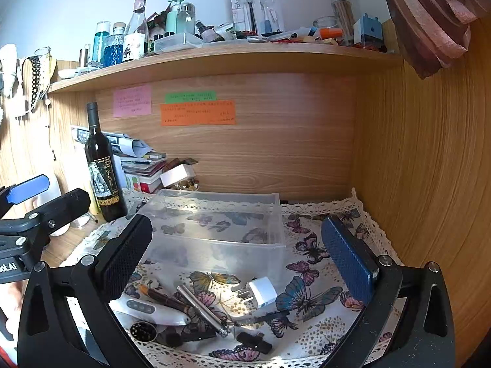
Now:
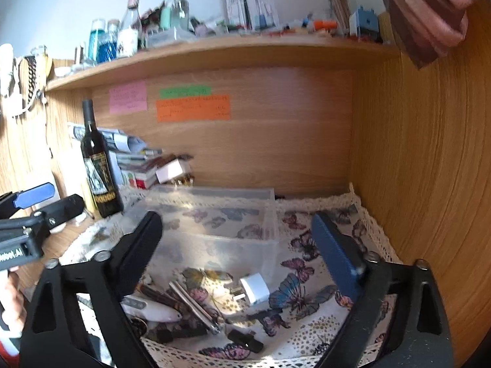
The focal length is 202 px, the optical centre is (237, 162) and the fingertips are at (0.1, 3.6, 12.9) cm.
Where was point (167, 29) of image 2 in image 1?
[173, 33]
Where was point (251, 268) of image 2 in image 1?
[258, 271]
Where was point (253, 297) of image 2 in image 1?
[261, 300]
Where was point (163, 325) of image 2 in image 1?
[171, 328]
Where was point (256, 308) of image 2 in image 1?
[263, 311]
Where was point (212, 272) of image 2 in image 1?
[219, 275]
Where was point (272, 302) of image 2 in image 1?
[279, 305]
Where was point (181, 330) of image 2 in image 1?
[190, 333]
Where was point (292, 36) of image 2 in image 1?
[299, 44]
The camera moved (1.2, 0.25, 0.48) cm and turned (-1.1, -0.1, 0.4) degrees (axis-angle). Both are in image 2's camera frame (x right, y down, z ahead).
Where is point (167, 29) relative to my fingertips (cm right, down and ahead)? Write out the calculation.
Match in image 1: (173, 33)
Lens distortion: too large to triangulate
Depth ≈ 23.2 cm
Right of the camera ≈ -10.0 cm
Down from the camera ≈ -19.1 cm
From the fingertips = (right, down, depth) - fingertips = (-10.0, -19.1, 23.2) - (0.1, 3.6, 12.9) = (-10.1, -22.7, 10.3) cm
Is that point where the fingertips would close? no
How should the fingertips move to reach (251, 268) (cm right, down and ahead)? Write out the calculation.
Match in image 1: (258, 271)
Lens distortion: too large to triangulate
Depth ≈ 27.4 cm
Right of the camera ≈ 2.2 cm
Down from the camera ≈ 16.0 cm
From the fingertips = (right, down, depth) - fingertips = (2.2, 16.0, 27.4) - (0.1, 3.6, 12.9) = (2.1, 12.4, 14.5) cm
Is that point where the fingertips would close? no
